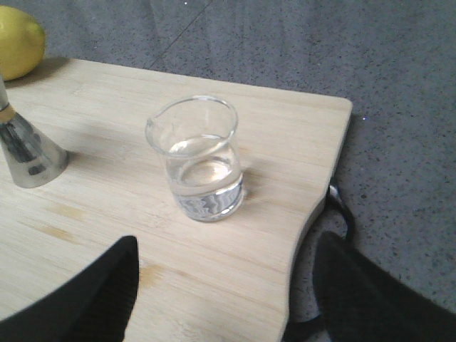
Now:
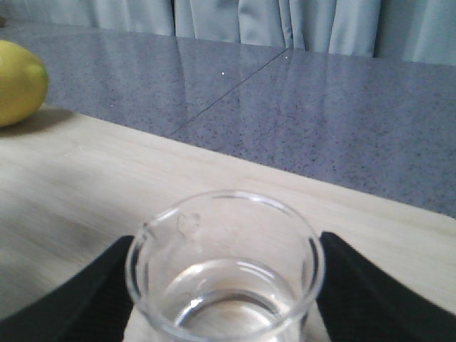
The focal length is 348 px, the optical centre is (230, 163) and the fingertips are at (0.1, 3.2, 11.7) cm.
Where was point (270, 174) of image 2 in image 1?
[227, 86]
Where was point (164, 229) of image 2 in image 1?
[161, 122]
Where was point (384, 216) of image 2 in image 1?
[302, 104]
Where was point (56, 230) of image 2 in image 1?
[91, 143]
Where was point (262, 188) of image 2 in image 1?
[223, 97]
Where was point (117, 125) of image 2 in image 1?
[105, 64]
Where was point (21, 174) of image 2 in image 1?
[47, 111]
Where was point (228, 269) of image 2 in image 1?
[199, 140]
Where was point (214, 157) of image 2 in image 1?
[186, 79]
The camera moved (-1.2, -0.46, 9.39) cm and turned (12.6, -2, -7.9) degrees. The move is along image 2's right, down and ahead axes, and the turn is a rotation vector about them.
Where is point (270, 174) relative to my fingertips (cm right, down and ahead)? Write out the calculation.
Match in image 1: (227, 86)
Lens distortion: small
Corrected for the turn = (227, 86) rotated by (-12.6, 2, 7.9) degrees = (244, 165)
Parallax in x = 244 - 270 = -26 px
Pixels from centre = 244 - 230 = 14 px
Depth = (focal length * move right - pixels from centre * move ahead) / parallax = (348 * (-1.2) - 14 * 9.39) / (-26) = (-417.6 - 131.46) / (-26) = -549.06 / (-26) = 21.1 cm
Right of the camera = (x - centre x) * depth / focal length = (270 - 230) * 21.1 / 348 = 2.4 cm
Down from the camera = (y - centre y) * depth / focal length = (174 - 163) * 21.1 / 348 = 0.7 cm
Offset = (right, down, depth) - fingertips = (2.4, 0.7, 21.1) - (0.1, 3.2, 11.7) = (2.3, -2.5, 9.4) cm
If I closed now, would that point be between the fingertips? no
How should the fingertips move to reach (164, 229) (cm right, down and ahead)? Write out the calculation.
Match in image 1: (161, 122)
Lens distortion: small
Corrected for the turn = (161, 122) rotated by (-12.6, 2, 7.9) degrees = (175, 190)
Parallax in y = 190 - 229 = -39 px
Pixels from centre = 190 - 163 = 27 px
Depth = (focal length * move down - pixels from centre * move ahead) / parallax = (348 * (-0.46) - 27 * 9.39) / (-39) = (-160.08 - 253.53) / (-39) = -413.61 / (-39) = 10.6 cm
Right of the camera = (x - centre x) * depth / focal length = (164 - 230) * 10.6 / 348 = -2.0 cm
Down from the camera = (y - centre y) * depth / focal length = (229 - 163) * 10.6 / 348 = 2.0 cm
Offset = (right, down, depth) - fingertips = (-2.0, 2.0, 10.6) - (0.1, 3.2, 11.7) = (-2.1, -1.2, -1.1) cm
If I closed now, would that point be between the fingertips? maybe
